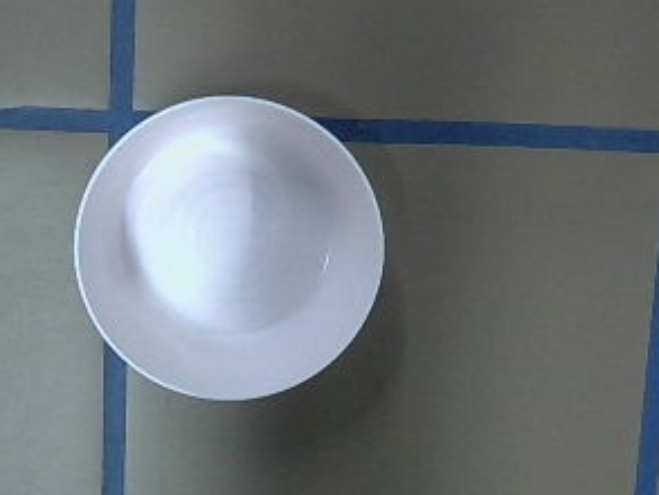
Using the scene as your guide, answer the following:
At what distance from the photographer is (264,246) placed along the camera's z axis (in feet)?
1.466

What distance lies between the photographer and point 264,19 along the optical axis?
0.436m

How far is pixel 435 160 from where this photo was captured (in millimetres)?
449

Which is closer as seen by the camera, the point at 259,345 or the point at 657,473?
the point at 259,345

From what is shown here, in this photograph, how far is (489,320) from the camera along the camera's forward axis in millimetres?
461

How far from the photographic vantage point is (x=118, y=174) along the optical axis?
41.8 cm

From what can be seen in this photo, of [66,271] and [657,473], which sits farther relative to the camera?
[657,473]

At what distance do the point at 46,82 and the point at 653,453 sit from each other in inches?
12.36

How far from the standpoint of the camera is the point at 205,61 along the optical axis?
0.437 metres

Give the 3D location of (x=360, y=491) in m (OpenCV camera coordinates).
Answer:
(0.014, 0.110, 0.469)

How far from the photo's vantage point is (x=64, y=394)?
0.454 meters

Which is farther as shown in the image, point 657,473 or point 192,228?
point 657,473

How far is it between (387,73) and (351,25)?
2.5 centimetres

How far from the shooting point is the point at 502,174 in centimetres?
45.2

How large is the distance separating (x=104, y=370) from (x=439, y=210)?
162 mm

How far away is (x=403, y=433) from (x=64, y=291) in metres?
0.163

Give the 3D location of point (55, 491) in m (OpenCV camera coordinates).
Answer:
(-0.123, 0.109, 0.460)

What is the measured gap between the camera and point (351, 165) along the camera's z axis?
0.413 metres

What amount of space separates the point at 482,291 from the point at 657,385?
0.091 meters

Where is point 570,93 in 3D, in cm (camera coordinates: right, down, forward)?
(10.2, -6.6, 44.9)

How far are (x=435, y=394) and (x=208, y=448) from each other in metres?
0.104
